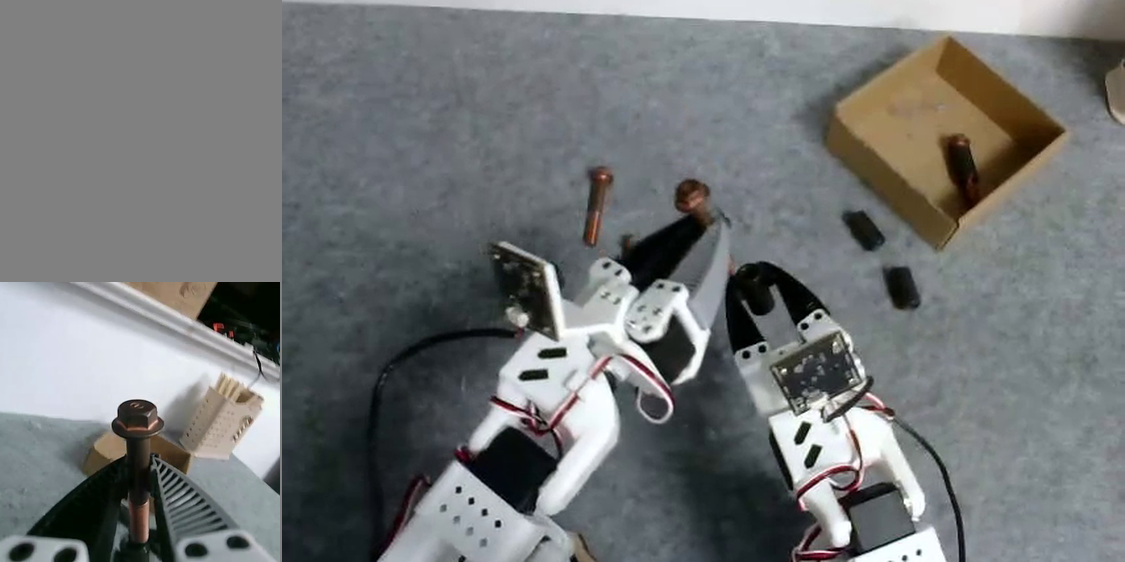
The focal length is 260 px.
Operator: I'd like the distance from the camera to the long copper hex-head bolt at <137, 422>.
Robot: Seen from the camera, the long copper hex-head bolt at <137, 422> lies at a depth of 0.106 m.
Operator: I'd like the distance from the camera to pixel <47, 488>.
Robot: Seen from the camera, pixel <47, 488> lies at a depth of 0.349 m.
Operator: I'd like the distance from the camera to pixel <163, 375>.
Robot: Seen from the camera, pixel <163, 375> lies at a depth of 0.574 m.
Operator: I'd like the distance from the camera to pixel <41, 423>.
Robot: Seen from the camera, pixel <41, 423> lies at a depth of 0.471 m.
